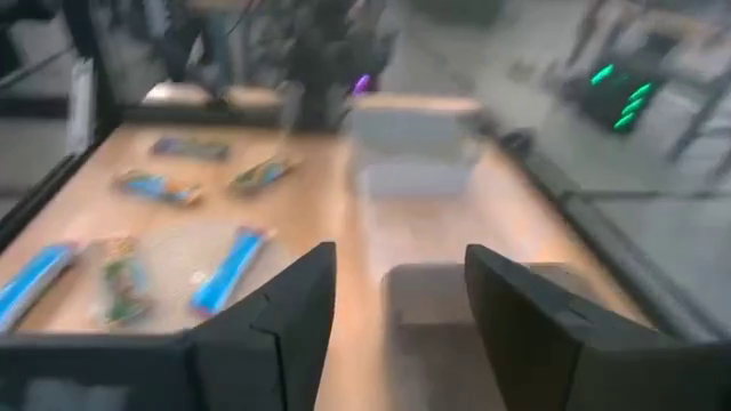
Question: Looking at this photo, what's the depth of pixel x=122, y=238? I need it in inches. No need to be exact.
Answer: 16in.

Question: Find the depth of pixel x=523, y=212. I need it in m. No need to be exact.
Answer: 0.56m.

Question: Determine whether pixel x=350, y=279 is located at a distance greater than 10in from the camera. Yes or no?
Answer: Yes.

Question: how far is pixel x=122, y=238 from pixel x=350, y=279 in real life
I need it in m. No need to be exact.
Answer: 0.25m.

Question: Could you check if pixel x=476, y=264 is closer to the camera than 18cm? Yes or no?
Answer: Yes.

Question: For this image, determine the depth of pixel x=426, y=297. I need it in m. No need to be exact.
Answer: 0.36m.

